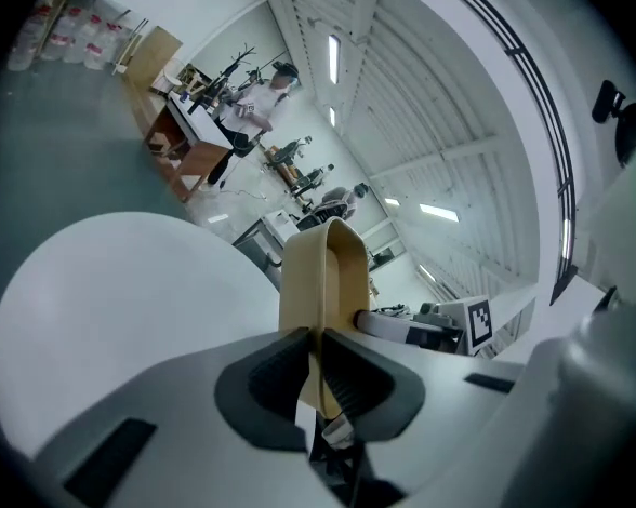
the depth at pixel (x=281, y=132)? (Unit: m) Round it.
around 4.3 m

So how far is pixel (x=275, y=246) from pixel (x=420, y=293)? (Unit: m) Round it.
around 5.6 m

What's the range from the camera to pixel (x=197, y=123)? (Unit: m) Round it.
around 0.8 m

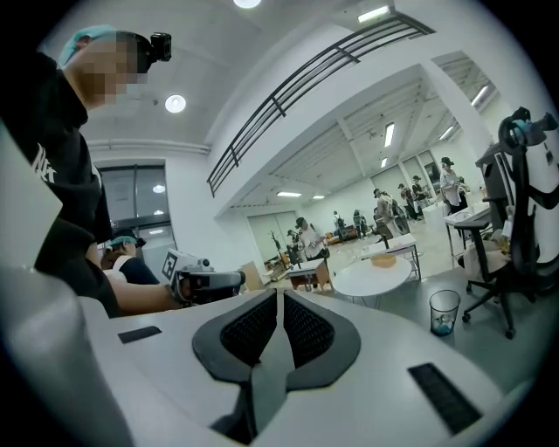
the depth at pixel (x=221, y=154)? (Unit: m) Round it.
around 3.4 m

So how far is pixel (x=224, y=159) from pixel (x=194, y=166)? (Unit: m) Round it.
around 1.4 m

What's the range from the camera to pixel (x=191, y=145)? (Unit: m) Round it.
around 3.4 m

